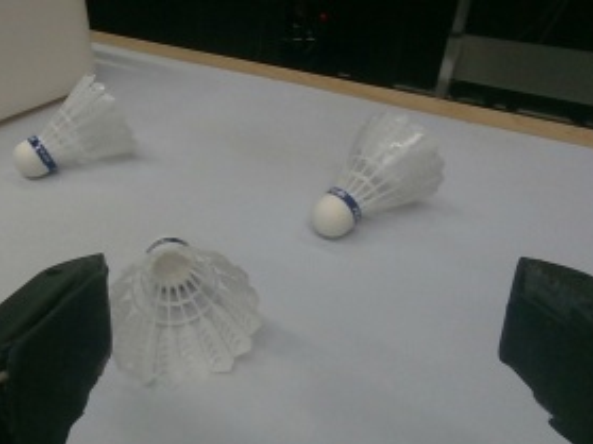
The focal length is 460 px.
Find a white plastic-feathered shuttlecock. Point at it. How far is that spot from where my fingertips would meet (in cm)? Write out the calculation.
Where the fingertips would meet: at (295, 281), depth ≈ 11.2 cm
White plastic-feathered shuttlecock: at (86, 134), depth ≈ 32.0 cm
Ahead = object depth − fingertip depth = 32.0 − 11.2 = 20.8 cm
Right of the fingertips ≈ -12.9 cm
Down from the fingertips ≈ -8.9 cm
Distance = √(ahead² + right² + down²) = √(20.8² + (-12.9)² + (-8.9)²) = 26.0 cm
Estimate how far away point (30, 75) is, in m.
0.39
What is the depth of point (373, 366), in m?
0.21
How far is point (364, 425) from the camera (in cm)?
18.7
